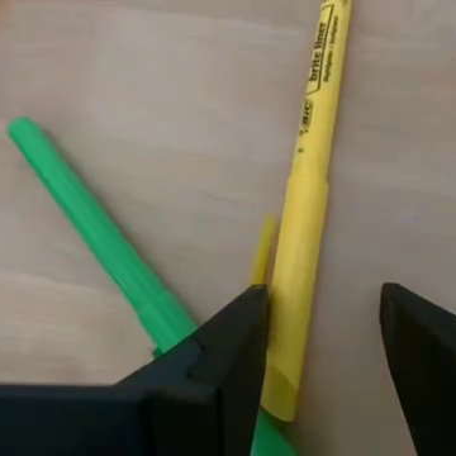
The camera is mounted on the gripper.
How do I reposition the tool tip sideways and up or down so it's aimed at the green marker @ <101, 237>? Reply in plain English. In the plane normal to the approach direction, the tool must move to align with the green marker @ <101, 237> by 6.0 cm left and 1.4 cm up.
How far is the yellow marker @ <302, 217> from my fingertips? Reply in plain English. Distance from the claw tips to the yellow marker @ <302, 217> is estimated at 2.3 cm.
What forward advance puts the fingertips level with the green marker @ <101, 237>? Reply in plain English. Counting only the direction the gripper points, the green marker @ <101, 237> is ahead of the jaw tips by 1.1 cm.
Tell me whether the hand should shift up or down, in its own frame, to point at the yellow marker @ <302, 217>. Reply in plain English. For pointing at the yellow marker @ <302, 217>, the required vertical shift in gripper coordinates is up.
